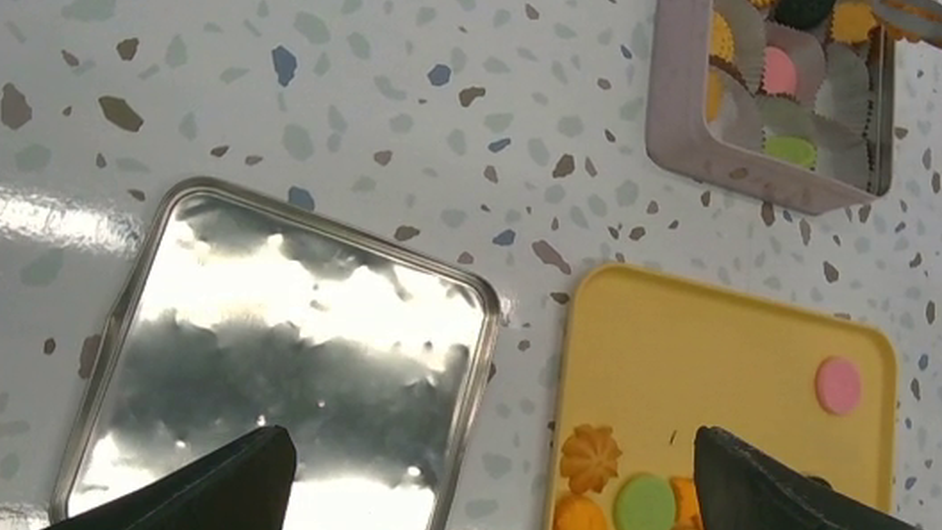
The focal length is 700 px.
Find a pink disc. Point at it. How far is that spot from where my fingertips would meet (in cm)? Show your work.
Where the fingertips would meet: pixel (490, 442), depth ≈ 14.8 cm
Pink disc: pixel (835, 379), depth ≈ 53.4 cm
Forward = object depth − fingertip depth = 53.4 − 14.8 = 38.6 cm
Right of the fingertips ≈ 24.5 cm
Down from the fingertips ≈ 1.6 cm
Total distance = √(forward² + right² + down²) = √(38.6² + 24.5² + 1.6²) = 45.7 cm
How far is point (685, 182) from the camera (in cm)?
49.0
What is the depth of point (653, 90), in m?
0.47
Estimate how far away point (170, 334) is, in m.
0.34
